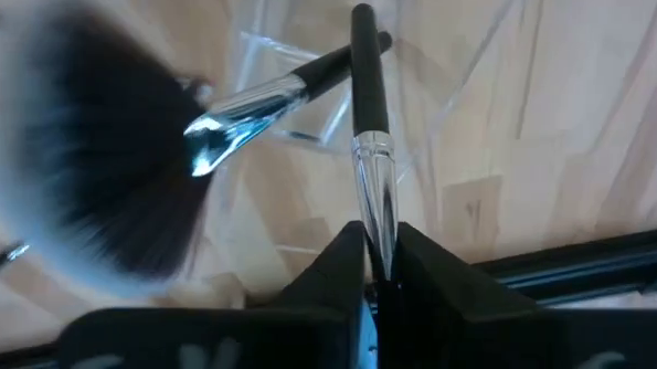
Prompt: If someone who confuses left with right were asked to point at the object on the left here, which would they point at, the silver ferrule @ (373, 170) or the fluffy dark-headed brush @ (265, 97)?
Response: The silver ferrule.

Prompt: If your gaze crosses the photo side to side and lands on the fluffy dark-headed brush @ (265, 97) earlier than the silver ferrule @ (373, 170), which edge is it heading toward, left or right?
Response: Right.

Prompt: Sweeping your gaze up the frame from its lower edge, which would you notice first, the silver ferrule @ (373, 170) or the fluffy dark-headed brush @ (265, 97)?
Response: The silver ferrule.

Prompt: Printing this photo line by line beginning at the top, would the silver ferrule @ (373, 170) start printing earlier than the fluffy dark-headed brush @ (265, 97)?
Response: No.

